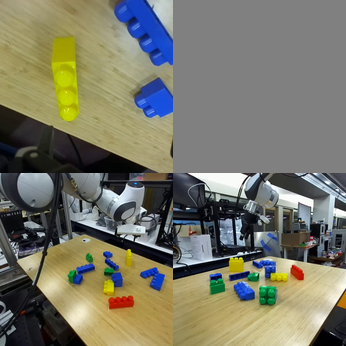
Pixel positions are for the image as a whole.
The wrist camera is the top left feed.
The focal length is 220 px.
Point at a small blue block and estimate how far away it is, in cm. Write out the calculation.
Position in the image: (158, 97)
Edges: (145, 85), (164, 116)
Size in pixels = √((164 - 145)² + (116 - 85)²) = 36 px
True size ≈ 6.8 cm
Depth = focal length · true size / size in pixels = 220 · 6.8 / 36 = 41.6 cm
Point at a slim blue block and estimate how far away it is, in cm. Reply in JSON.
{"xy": [149, 33], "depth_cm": 29.7}
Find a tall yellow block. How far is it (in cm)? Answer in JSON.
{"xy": [65, 79], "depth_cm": 27.6}
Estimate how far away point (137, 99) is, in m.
0.398
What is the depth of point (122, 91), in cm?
41.0
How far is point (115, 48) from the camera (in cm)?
34.9
